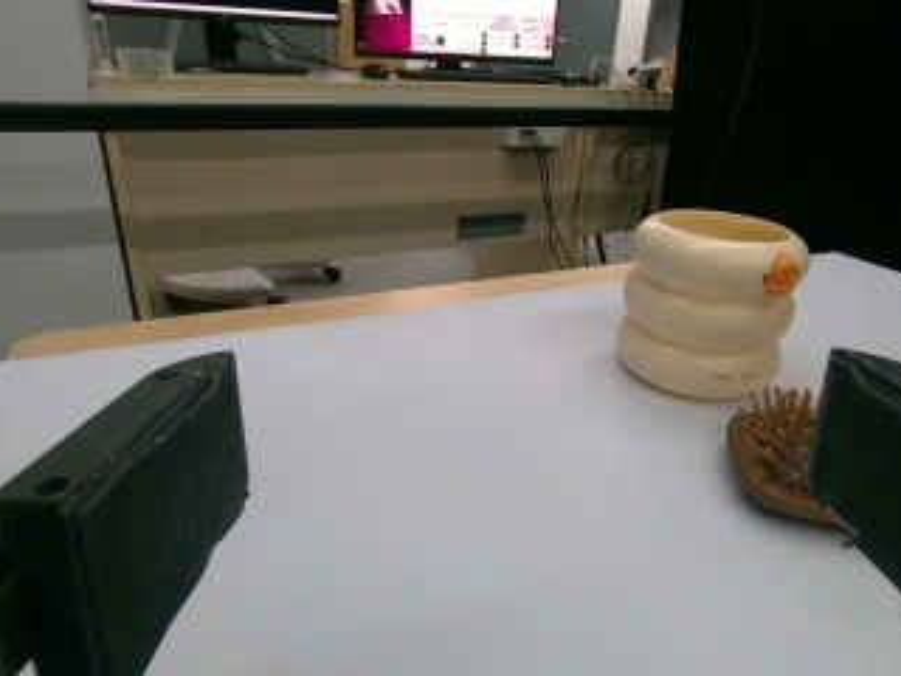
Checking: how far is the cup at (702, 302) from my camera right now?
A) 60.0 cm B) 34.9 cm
B

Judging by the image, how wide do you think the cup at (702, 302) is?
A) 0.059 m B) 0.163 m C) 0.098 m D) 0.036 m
C

